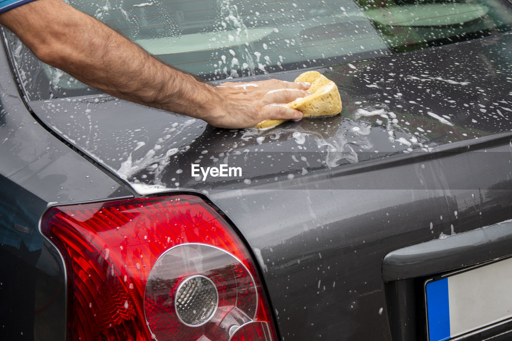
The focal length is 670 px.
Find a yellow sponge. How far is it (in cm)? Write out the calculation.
Location: (314, 100)
Edge pixels: (257, 128), (336, 86)
Size in pixels = √((336 − 257)² + (128 − 86)²) = 89 px
Actual size ≈ 13.5 cm
Distance from the camera = focal length × actual size / size in pixels = 670 × 13.5 / 89 = 101.6 cm
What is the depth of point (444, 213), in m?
0.892
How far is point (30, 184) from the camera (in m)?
0.886
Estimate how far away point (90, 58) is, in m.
0.934
